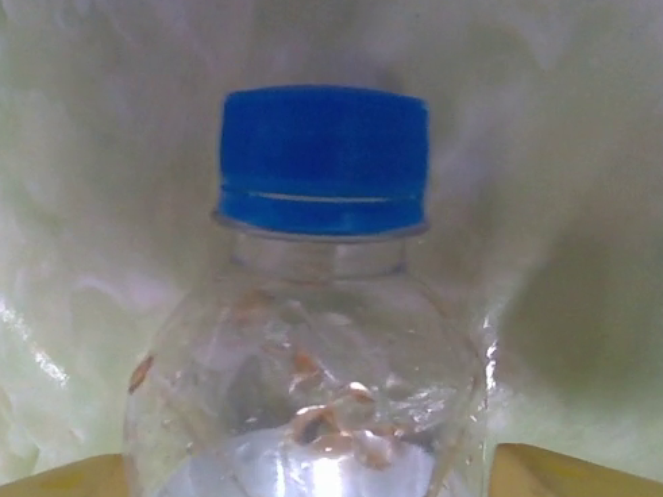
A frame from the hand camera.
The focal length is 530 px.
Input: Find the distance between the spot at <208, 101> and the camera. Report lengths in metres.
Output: 0.097 m
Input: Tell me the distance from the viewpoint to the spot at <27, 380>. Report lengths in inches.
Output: 5.8 in
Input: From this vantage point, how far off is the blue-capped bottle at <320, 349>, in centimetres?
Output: 7.8 cm
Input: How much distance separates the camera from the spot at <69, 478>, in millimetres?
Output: 77 mm
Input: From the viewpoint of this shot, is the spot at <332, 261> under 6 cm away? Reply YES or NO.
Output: NO
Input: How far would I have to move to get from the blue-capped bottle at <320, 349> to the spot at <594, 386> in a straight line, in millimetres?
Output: 56 mm
